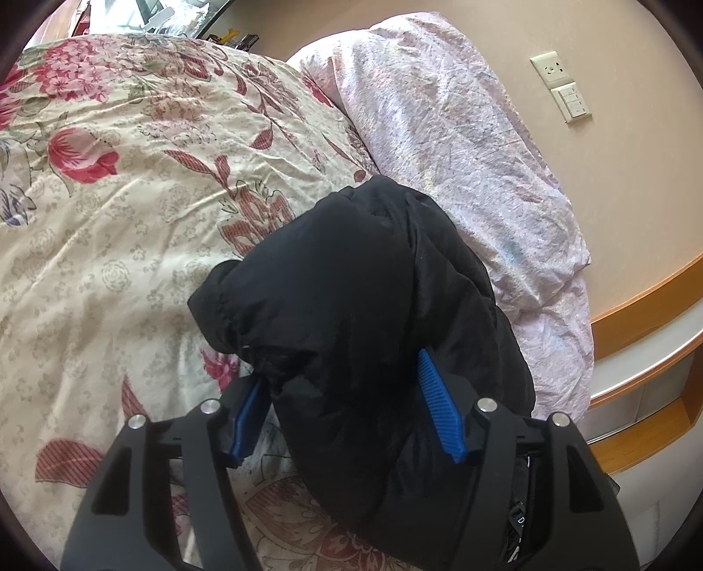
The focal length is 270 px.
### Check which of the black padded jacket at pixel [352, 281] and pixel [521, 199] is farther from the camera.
pixel [521, 199]

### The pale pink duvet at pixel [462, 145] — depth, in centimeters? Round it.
around 38 centimeters

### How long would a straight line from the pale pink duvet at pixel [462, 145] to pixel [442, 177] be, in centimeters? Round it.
around 8 centimeters

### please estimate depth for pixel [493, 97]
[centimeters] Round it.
around 36 centimeters

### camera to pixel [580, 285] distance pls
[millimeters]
around 468 millimeters

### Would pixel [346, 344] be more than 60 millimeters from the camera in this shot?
yes

